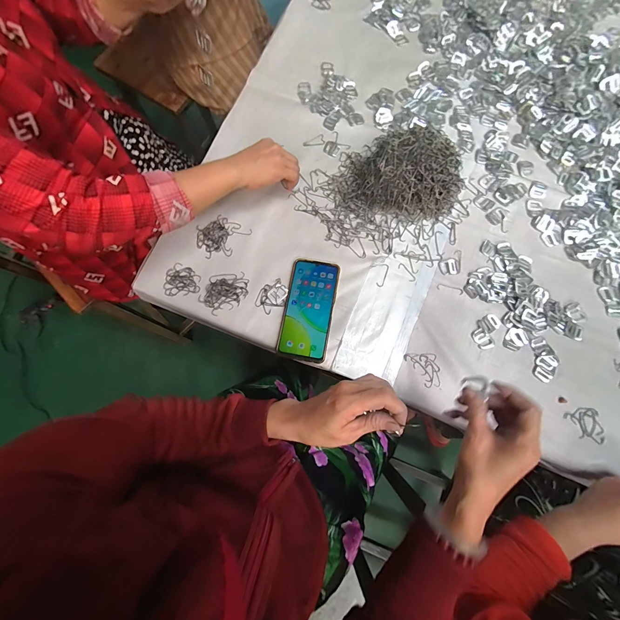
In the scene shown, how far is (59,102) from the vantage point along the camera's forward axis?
1.352 ft

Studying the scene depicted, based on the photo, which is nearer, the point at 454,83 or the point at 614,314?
the point at 614,314

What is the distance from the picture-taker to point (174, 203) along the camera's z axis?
1.280ft

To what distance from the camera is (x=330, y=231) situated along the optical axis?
0.525 meters

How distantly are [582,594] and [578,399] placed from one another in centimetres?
27.9

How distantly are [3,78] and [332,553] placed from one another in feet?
2.449

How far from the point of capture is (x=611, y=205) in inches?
20.30

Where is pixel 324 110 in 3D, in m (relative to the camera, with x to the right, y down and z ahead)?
(0.028, -0.391, 0.582)

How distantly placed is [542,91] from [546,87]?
13 mm

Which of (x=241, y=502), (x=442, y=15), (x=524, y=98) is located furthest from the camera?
(x=442, y=15)

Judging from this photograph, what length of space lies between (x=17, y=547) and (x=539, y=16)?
41.02 inches

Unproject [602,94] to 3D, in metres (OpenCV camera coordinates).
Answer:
(0.534, -0.395, 0.544)

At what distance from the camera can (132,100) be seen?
1.085 meters

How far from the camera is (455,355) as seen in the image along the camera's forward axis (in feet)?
1.568

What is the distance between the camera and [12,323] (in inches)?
51.95

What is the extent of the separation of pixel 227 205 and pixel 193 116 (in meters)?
1.059

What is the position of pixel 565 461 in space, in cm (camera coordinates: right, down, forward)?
(39.3, 23.3, 45.7)

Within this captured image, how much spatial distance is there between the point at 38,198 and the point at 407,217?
0.508m

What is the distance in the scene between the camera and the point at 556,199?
537 millimetres

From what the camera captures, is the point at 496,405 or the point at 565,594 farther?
the point at 565,594

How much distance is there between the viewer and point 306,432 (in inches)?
12.52

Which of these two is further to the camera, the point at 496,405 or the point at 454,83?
the point at 454,83

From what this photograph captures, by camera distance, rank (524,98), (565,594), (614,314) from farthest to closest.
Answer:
(524,98)
(614,314)
(565,594)
